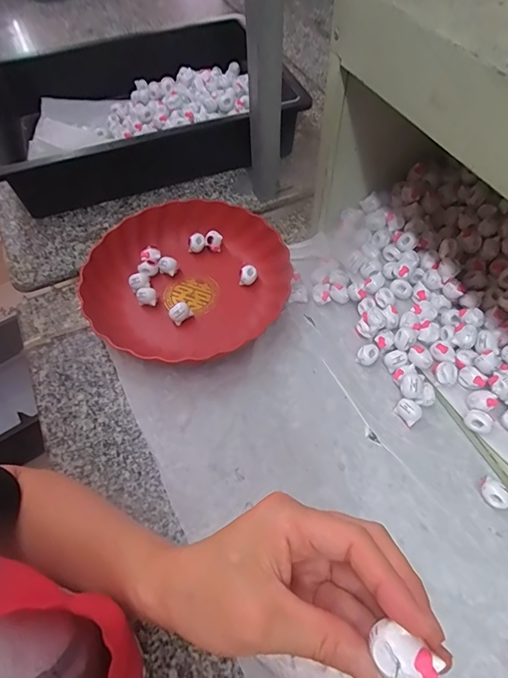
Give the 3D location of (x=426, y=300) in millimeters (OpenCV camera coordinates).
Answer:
(200, -45, 475)

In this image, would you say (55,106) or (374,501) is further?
(55,106)

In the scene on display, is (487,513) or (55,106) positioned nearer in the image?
(487,513)

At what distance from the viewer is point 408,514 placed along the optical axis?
0.382m

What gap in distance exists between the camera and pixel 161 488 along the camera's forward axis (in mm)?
407

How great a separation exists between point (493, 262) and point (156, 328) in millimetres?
403

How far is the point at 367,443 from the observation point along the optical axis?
42.2 centimetres

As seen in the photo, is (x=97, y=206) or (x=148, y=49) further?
(x=148, y=49)

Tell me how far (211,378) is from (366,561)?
312 millimetres

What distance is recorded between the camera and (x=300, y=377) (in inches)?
18.18

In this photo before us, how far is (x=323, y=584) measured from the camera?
0.210 meters

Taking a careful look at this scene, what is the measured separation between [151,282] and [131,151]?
19.5 cm

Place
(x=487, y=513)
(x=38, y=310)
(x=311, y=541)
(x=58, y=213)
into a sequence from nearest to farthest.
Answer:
(x=311, y=541), (x=487, y=513), (x=38, y=310), (x=58, y=213)

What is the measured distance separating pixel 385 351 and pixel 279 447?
6.44 inches

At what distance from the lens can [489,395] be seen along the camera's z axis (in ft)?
1.338

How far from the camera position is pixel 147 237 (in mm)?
560

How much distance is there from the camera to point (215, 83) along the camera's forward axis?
2.138 ft

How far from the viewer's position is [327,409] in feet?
1.453

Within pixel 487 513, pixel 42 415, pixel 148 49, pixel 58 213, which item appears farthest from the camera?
pixel 148 49

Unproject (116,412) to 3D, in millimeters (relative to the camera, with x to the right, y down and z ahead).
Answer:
(-151, 81, 452)

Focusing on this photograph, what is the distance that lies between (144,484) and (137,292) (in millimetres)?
235

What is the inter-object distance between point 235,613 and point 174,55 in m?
0.851

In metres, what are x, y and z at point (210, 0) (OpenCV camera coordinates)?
(-0.114, -0.892, 1.085)
